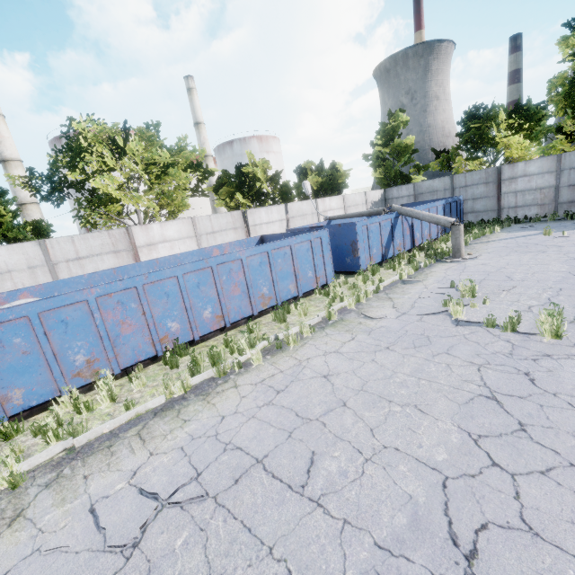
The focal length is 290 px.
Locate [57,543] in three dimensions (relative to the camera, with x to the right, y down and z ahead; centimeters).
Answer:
(-257, 286, 322)

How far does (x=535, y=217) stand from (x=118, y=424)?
76.0 ft

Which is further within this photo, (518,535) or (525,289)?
(525,289)

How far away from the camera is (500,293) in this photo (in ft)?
25.9

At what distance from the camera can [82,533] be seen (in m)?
3.28

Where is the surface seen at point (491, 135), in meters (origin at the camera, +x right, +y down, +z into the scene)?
(17.76, -13.23, 24.98)

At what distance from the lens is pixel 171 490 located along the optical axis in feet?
11.8

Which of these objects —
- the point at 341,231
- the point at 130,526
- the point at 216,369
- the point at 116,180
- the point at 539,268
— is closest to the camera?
the point at 130,526

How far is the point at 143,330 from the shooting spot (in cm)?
702

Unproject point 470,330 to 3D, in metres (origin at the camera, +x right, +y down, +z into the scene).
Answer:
(4.00, 0.93, 6.29)

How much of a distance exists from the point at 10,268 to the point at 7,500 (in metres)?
9.63

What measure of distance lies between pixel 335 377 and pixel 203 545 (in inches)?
125

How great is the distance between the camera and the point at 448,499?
298 centimetres

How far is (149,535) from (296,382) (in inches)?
119

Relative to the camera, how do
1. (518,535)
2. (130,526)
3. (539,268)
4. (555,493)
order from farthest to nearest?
1. (539,268)
2. (130,526)
3. (555,493)
4. (518,535)

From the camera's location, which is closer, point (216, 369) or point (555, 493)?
point (555, 493)

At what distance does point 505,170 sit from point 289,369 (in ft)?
70.6

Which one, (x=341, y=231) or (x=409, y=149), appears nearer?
(x=341, y=231)

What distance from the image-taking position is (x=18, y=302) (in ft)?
24.4

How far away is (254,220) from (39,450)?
547 inches

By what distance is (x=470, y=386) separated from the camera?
4.55m

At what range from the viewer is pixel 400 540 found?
270 cm

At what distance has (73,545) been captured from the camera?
10.4 feet
